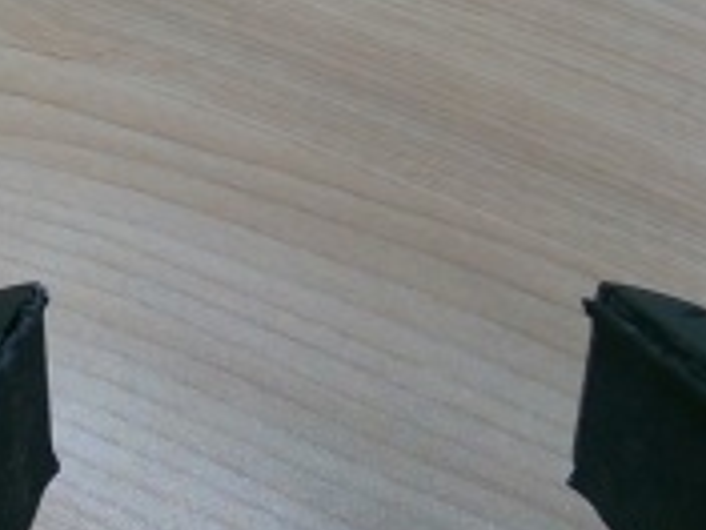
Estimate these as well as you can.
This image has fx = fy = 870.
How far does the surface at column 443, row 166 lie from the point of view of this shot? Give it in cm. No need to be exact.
19 centimeters.
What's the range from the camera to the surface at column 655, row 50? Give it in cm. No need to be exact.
21 centimeters.
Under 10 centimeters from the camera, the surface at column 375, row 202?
No.
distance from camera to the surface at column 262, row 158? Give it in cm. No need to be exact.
18 centimeters.
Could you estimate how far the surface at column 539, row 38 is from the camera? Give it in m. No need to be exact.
0.21 meters.
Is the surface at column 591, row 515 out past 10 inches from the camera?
No.
